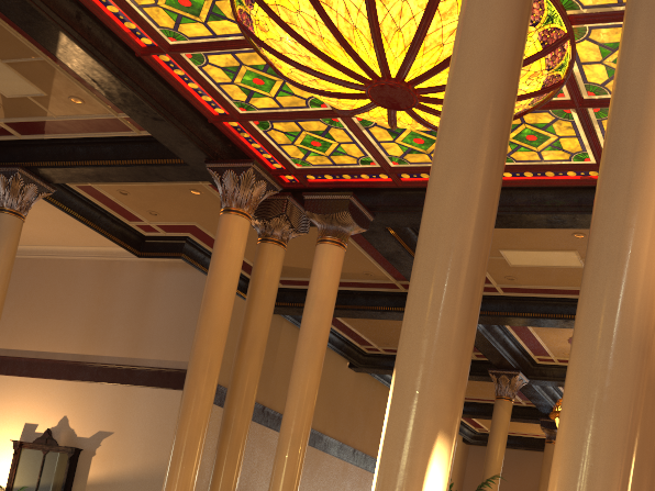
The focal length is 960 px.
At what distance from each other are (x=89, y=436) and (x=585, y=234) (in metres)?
8.59

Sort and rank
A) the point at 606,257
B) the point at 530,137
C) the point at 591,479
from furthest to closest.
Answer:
the point at 530,137, the point at 606,257, the point at 591,479

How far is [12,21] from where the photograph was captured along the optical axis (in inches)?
381

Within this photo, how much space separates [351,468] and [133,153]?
10.3 meters

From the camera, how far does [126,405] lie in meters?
15.7

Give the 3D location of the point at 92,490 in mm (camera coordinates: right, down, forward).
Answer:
(-3739, 3881, 15347)

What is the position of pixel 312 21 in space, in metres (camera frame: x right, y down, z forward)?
(-0.12, -1.72, 8.31)

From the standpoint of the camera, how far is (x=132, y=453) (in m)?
15.3

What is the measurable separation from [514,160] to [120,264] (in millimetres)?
8322

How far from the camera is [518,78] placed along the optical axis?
486cm

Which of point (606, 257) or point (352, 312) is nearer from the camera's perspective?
point (606, 257)

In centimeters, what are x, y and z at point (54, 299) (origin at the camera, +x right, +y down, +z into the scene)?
(-464, 97, 1720)

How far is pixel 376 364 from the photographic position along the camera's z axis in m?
19.9

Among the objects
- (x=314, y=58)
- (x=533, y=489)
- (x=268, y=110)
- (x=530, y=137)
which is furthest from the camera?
(x=533, y=489)

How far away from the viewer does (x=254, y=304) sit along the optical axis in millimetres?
11837

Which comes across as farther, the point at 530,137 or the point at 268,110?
the point at 268,110

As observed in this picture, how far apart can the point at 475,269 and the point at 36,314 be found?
14.0 meters

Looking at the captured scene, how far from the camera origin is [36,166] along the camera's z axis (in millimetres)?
13017

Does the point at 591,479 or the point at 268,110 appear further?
the point at 268,110

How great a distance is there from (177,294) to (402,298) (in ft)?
11.9

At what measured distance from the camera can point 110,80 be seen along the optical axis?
10.3m

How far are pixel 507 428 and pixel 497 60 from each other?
45.2 ft

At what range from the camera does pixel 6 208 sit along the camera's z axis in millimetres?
13079
